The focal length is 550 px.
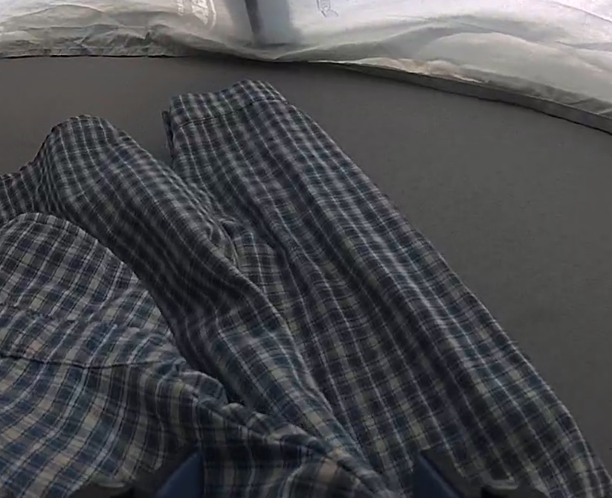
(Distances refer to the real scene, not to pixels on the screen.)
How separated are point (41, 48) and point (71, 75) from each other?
0.169 meters

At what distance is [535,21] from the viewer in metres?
0.363

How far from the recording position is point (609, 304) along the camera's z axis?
261 mm

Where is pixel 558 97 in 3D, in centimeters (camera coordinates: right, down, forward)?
(18.9, -12.0, 38.5)

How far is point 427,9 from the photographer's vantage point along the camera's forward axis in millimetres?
408

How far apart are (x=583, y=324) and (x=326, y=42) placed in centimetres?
34.0

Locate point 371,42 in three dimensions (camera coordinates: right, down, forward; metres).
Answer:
(0.055, -0.179, 0.457)

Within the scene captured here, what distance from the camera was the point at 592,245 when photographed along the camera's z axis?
29.2 centimetres

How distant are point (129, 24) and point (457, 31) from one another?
1.336 feet

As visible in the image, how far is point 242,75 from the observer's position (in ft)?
1.658

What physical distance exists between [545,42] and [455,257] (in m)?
0.200

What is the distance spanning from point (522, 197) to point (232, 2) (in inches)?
13.53

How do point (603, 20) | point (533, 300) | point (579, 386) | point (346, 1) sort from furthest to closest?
point (346, 1) > point (603, 20) > point (533, 300) > point (579, 386)

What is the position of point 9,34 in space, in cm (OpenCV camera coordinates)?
(-47.3, -36.1, 76.7)

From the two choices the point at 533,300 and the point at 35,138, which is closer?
the point at 533,300

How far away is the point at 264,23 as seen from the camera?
1.648ft

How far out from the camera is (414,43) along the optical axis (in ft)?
1.427

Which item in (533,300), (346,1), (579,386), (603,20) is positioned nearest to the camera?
(579,386)

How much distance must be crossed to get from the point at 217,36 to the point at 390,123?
0.811 feet

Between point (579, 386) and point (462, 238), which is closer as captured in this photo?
point (579, 386)

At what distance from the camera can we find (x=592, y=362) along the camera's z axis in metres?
0.239

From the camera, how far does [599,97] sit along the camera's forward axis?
0.369 metres
